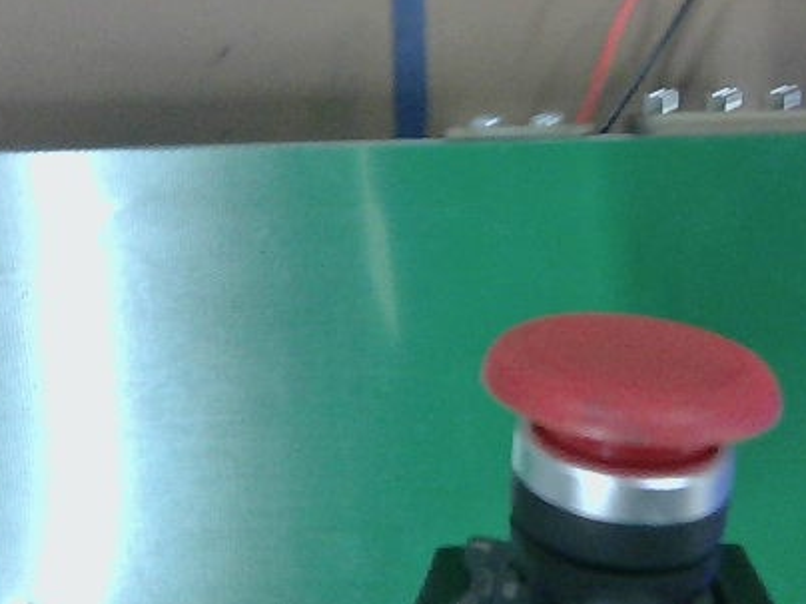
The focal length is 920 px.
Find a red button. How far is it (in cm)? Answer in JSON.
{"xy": [621, 391], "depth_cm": 13.1}
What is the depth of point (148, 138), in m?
0.294
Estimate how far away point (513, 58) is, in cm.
29.2
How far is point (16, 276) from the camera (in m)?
0.228
